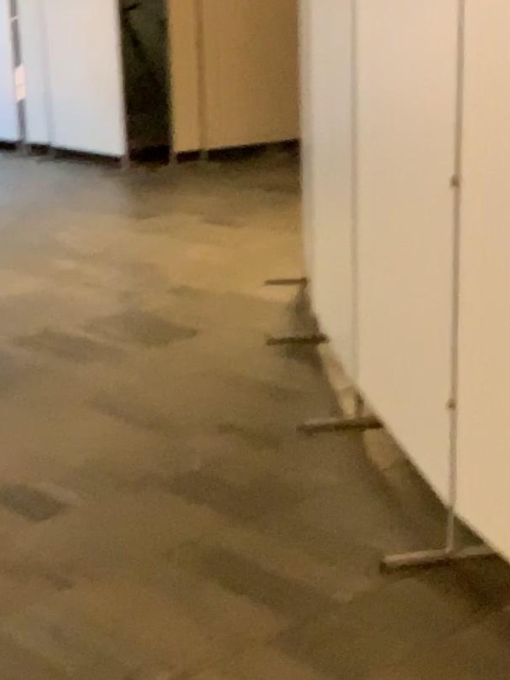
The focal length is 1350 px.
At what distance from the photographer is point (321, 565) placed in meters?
3.66

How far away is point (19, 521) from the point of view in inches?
158

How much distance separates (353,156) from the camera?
166 inches

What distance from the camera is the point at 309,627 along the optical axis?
3.29 m

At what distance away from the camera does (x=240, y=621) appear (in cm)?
334

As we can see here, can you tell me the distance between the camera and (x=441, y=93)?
3617 millimetres

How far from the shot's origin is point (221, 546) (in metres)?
3.79
